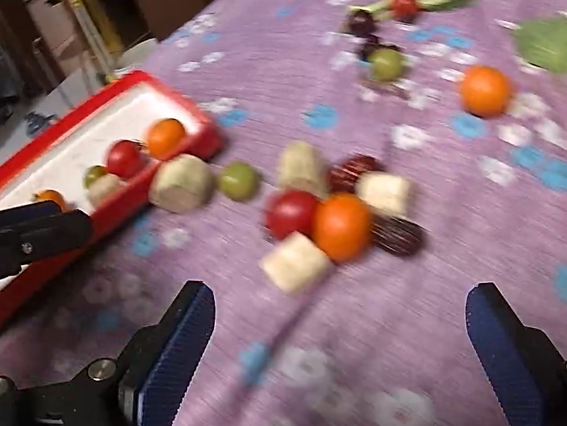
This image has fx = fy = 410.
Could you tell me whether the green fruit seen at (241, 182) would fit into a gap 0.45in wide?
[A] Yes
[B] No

[B]

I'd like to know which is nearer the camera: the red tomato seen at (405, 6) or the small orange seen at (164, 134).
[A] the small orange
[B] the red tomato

[A]

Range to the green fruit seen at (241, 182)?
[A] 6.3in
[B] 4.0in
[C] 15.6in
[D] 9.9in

[D]

